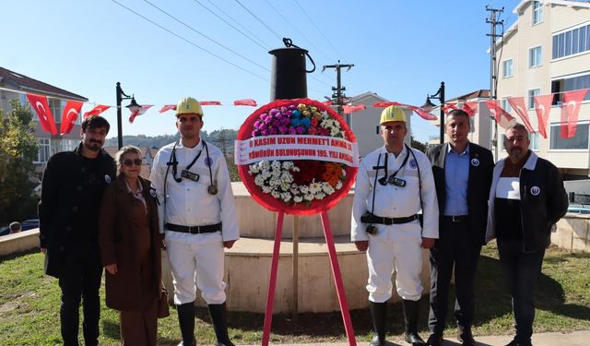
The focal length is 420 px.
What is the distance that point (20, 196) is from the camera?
2267cm

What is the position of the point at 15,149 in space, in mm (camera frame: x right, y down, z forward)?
(-14558, -1247, 21641)

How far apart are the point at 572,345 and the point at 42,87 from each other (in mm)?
34493

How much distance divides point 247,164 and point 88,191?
123 cm

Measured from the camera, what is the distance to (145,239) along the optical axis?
304cm

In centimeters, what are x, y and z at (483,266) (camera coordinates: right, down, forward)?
(283, 140, 625)

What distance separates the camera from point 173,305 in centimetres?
494

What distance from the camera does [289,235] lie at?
18.9ft

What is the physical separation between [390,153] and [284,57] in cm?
149

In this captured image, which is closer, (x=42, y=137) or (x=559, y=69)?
(x=559, y=69)

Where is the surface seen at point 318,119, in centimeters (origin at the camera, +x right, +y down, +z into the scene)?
(18, -41, 319)

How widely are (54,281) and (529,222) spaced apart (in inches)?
226

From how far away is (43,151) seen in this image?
33000mm

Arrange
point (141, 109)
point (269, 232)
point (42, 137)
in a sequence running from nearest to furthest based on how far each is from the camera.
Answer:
point (269, 232) < point (141, 109) < point (42, 137)

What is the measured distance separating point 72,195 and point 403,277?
265 centimetres

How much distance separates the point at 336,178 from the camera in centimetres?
315

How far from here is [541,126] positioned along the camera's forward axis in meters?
8.26

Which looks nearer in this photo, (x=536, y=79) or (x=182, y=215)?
(x=182, y=215)

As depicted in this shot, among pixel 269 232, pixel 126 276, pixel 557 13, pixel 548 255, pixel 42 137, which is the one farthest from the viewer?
pixel 42 137

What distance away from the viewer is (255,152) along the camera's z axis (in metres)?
3.13

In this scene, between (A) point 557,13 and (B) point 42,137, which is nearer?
(A) point 557,13

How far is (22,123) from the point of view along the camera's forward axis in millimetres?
24328

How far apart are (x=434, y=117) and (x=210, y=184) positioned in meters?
7.26
